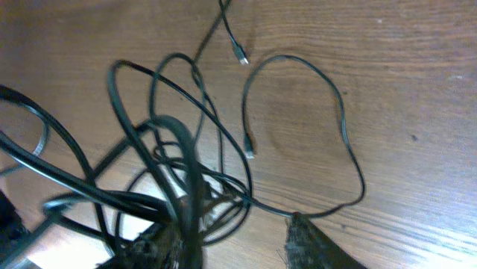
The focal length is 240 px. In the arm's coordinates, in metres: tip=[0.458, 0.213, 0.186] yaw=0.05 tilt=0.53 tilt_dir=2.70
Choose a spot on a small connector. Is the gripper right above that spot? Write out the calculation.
Small connector: pixel (239, 51)
Going straight down, the gripper lands at: (318, 137)
Gap right in the image ≈ -0.094 m
Gap up in the image ≈ 0.094 m
Image right, in the arm's axes = (cos(yaw), sin(yaw)) = (cos(0.05), sin(0.05)) = (0.999, 0.050)
Image up, in the arm's axes = (-sin(yaw), cos(yaw)) = (-0.050, 0.999)
Move = gap right × image right + gap up × image up = -0.094 × (0.999, 0.050) + 0.094 × (-0.050, 0.999) = (-0.099, 0.089) m
Goal = tip + move = (0.458, 0.213) + (-0.099, 0.089) = (0.359, 0.302) m
Distance to move = √((-0.099)² + 0.089²) = 0.133 m
Lined up (within 0.02 m)? 0.133 ≥ 0.02, so no
